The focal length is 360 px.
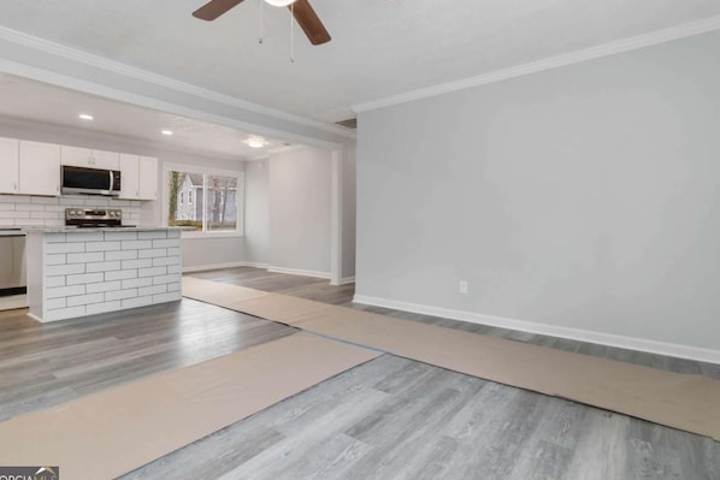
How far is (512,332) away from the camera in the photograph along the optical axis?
3413mm

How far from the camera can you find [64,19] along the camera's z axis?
270 cm

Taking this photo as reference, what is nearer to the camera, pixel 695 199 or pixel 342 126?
pixel 695 199

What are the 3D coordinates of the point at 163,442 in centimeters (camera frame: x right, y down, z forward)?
(-92, 95, 172)

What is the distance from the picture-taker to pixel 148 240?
14.7ft

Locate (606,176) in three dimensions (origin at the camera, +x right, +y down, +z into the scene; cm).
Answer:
(209, -54, 300)

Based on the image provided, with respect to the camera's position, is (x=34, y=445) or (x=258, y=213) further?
(x=258, y=213)

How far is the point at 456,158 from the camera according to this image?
12.6 ft

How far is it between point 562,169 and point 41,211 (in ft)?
23.6

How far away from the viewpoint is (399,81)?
380 centimetres

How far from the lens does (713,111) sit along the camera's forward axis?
2.59 meters

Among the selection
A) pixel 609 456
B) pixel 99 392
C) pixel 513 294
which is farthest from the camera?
pixel 513 294

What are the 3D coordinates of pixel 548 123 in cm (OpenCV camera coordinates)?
(175, -108, 328)

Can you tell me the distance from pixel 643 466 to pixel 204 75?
443cm

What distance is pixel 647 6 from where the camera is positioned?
2412 mm

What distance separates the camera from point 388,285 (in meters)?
4.46

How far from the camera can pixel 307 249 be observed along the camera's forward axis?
690 cm

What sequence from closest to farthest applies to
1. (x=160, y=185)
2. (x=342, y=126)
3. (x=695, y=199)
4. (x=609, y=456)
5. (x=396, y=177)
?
(x=609, y=456), (x=695, y=199), (x=396, y=177), (x=342, y=126), (x=160, y=185)

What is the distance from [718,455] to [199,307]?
14.9ft

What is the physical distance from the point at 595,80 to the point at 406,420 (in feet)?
10.3

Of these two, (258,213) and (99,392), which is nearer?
(99,392)

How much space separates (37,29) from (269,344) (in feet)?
10.1

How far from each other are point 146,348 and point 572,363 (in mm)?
3343
